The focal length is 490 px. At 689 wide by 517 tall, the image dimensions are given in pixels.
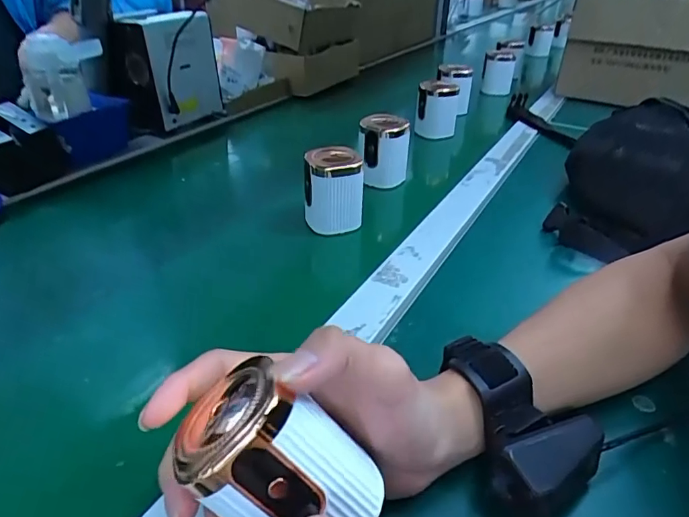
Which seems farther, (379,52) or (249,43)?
(379,52)

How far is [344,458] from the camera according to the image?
19.7cm

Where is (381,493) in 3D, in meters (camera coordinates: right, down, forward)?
(0.015, 0.099, 0.205)

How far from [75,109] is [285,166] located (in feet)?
1.295

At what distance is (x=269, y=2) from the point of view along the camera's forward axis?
926mm

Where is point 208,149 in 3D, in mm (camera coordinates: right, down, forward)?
(-217, -174, 778)

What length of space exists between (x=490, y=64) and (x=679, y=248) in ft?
2.302

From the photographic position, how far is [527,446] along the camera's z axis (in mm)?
239

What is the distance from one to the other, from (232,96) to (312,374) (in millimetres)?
737

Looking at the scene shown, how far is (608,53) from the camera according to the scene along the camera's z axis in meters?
0.870

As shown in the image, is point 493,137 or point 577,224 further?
point 493,137

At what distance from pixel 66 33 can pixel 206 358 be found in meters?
0.600

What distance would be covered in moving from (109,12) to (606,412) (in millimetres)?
690

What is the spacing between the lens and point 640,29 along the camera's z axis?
86.7 cm

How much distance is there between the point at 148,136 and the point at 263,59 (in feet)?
0.822

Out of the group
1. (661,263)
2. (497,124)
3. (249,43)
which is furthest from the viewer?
(497,124)

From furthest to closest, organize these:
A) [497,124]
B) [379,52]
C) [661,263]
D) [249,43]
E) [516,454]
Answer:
1. [379,52]
2. [497,124]
3. [249,43]
4. [661,263]
5. [516,454]

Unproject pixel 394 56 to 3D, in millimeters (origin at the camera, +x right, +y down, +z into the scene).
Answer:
(132, -535, 1291)

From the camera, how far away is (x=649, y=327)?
1.021 feet

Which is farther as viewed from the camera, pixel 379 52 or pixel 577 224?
pixel 379 52

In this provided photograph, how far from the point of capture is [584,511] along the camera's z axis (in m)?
0.251

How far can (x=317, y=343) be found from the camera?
0.199 metres

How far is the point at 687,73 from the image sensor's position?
0.805 meters
